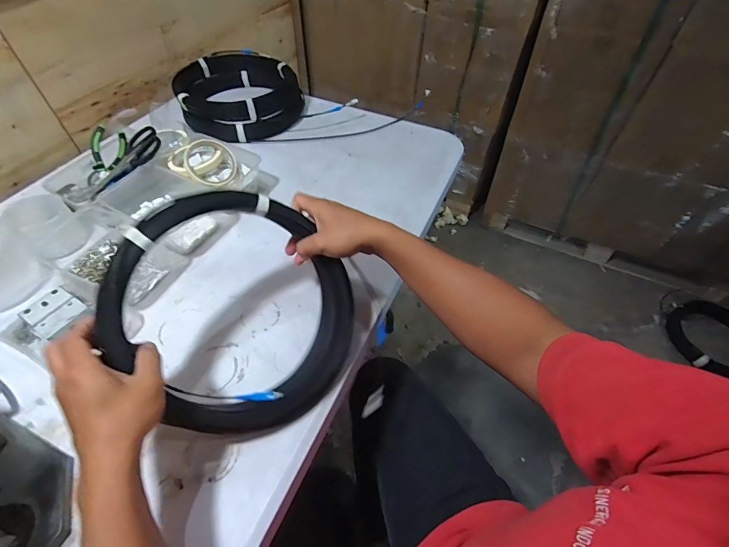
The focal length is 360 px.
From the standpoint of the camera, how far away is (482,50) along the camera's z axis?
1.182 meters

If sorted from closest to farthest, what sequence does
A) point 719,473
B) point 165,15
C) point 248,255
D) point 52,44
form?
point 719,473 → point 248,255 → point 52,44 → point 165,15

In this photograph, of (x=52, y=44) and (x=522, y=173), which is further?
(x=522, y=173)

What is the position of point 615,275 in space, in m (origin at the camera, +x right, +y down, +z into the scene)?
(1.063, 0.006, 1.538)

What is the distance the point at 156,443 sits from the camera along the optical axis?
1.444ft

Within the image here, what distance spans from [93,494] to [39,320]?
34.6cm

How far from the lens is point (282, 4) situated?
1353mm

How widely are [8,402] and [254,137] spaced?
0.627m

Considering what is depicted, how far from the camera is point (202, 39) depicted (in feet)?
3.636

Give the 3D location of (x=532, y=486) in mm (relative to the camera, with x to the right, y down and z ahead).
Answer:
(481, 609, 1038)

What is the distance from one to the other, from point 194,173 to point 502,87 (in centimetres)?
107.3

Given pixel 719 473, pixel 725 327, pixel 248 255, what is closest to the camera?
pixel 719 473

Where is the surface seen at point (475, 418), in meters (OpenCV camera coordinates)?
(0.357, 0.470, 1.174)

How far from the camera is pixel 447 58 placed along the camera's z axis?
125.6cm

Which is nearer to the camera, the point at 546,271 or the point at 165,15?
the point at 165,15

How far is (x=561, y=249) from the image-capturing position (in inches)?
63.06

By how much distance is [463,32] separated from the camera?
1.174 metres

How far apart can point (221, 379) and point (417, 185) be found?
0.515 metres

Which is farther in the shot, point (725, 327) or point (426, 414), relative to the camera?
point (725, 327)

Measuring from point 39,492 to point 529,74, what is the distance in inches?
58.12

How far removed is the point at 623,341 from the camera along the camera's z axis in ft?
4.261

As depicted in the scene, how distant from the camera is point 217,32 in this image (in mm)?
1156

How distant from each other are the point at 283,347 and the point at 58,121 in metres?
0.813
